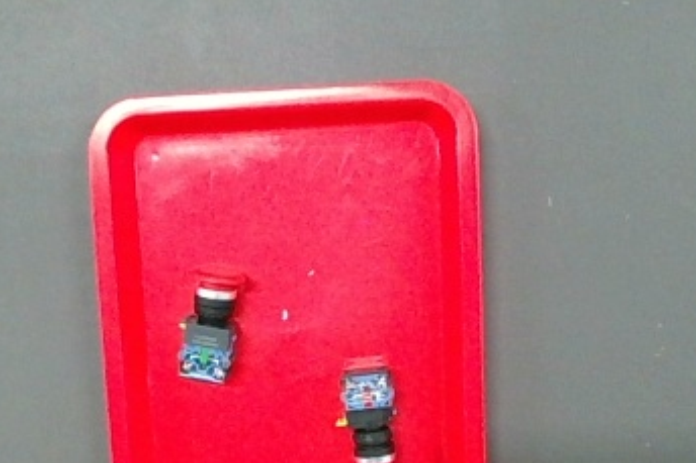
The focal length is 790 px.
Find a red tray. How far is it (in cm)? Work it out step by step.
Position in the image: (334, 197)
Opposite edges: (103, 335), (481, 317)
Size in the image = sqrt((481 - 103)^2 + (335 - 317)^2) = 378 px
Actual size: about 26.7 cm
Depth = focal length * actual size / size in the image = 790 * 26.7 / 378 = 55.8 cm
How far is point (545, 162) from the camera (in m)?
0.546
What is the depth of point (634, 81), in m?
0.536
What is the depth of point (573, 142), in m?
0.543
